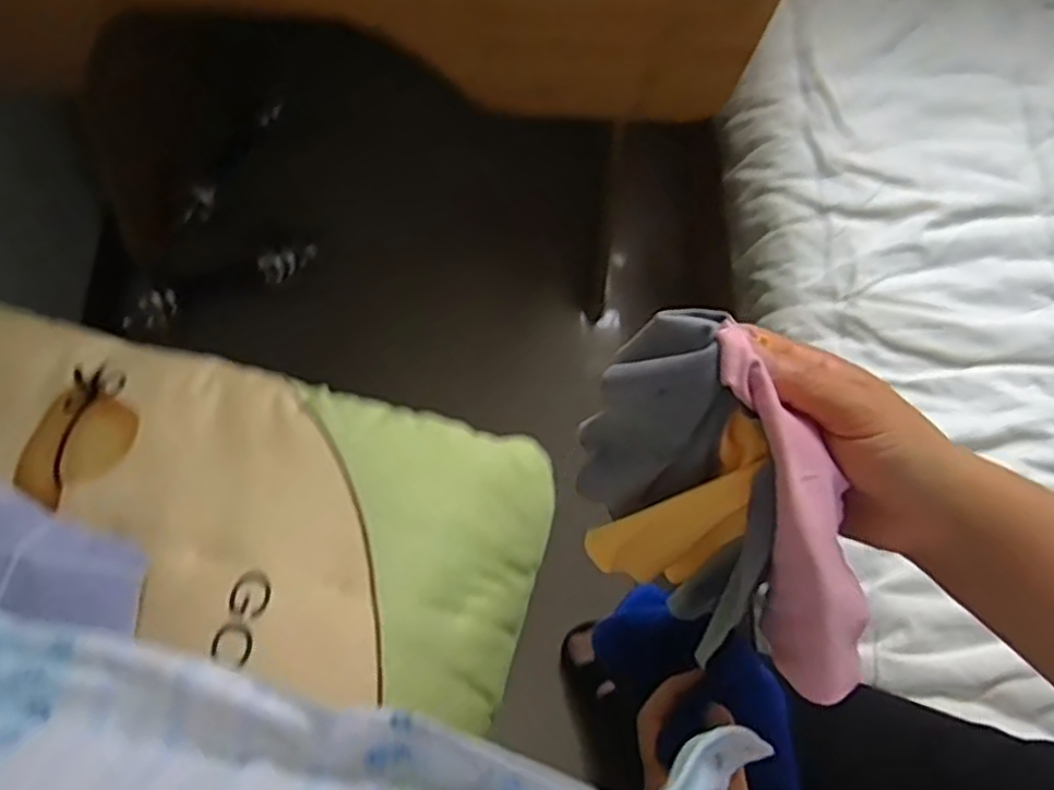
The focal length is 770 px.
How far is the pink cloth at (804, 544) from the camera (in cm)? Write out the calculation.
Edge pixels: (744, 326), (802, 696)
Real size ~ 14.9 cm
Size in pixels = sqrt((802 - 744)**2 + (696 - 326)**2) = 375 px
Depth = focal length * real size / size in pixels = 770 * 14.9 / 375 = 30.6 cm
